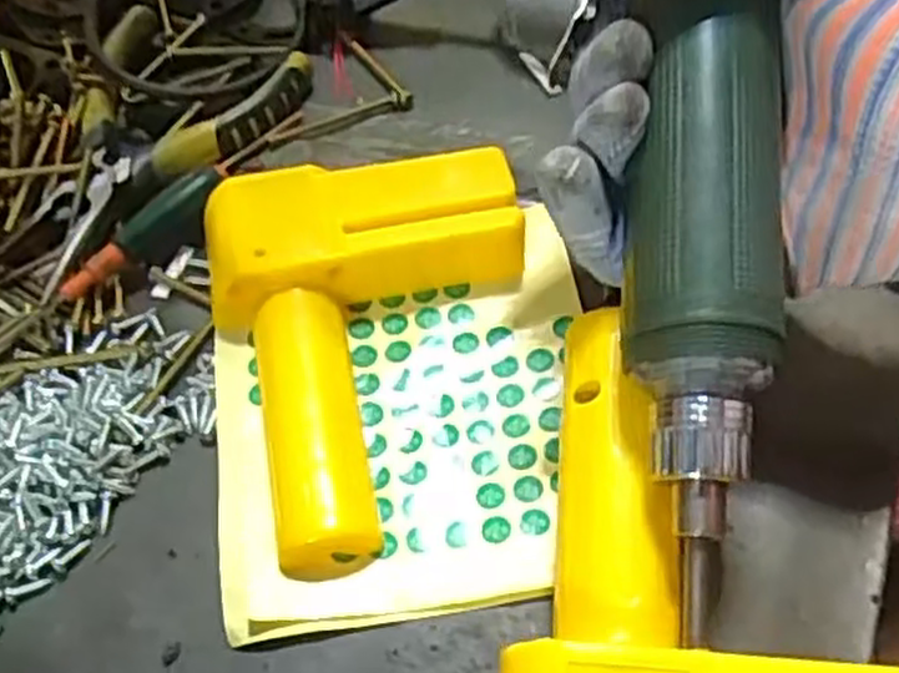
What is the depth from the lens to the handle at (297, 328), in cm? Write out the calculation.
Edge pixels: (352, 166), (352, 572)
Physical size across the line of sight ≈ 13.7 cm
Size in pixels = 572 − 166 = 406 px
Focal length ≈ 910 px
Distance = focal length × physical size ÷ size in pixels = 910 × 13.7 ÷ 406 = 30.7 cm
